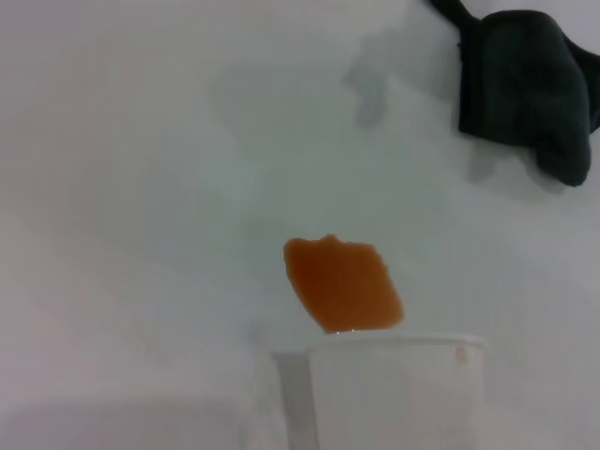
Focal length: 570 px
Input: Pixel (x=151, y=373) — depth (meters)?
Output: ~0.253 meters
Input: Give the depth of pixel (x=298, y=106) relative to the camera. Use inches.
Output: ~13.0 inches
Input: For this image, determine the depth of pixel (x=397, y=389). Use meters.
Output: ~0.261 meters
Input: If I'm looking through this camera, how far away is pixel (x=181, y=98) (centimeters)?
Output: ~32.2 centimeters
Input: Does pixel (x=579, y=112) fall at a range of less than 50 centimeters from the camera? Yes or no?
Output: yes
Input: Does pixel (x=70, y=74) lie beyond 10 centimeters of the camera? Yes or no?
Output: yes
